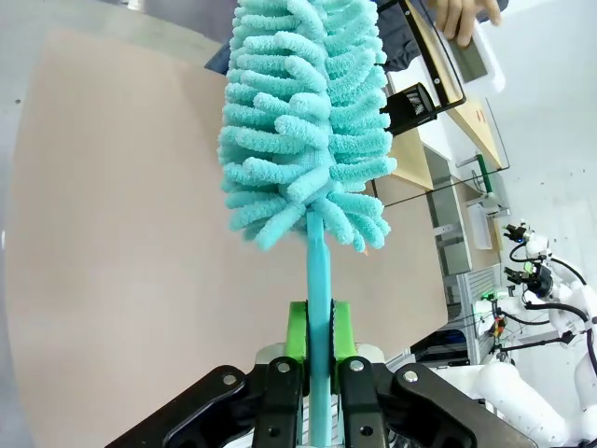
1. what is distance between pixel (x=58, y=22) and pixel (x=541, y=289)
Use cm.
Around 227.1 centimeters.
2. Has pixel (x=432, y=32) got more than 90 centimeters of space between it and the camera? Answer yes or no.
No.
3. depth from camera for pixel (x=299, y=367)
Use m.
Around 0.104 meters.
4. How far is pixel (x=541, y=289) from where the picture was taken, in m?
Around 0.865 meters.
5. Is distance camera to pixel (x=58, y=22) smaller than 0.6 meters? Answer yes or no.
No.
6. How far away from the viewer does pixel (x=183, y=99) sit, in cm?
Around 49.8 centimeters.
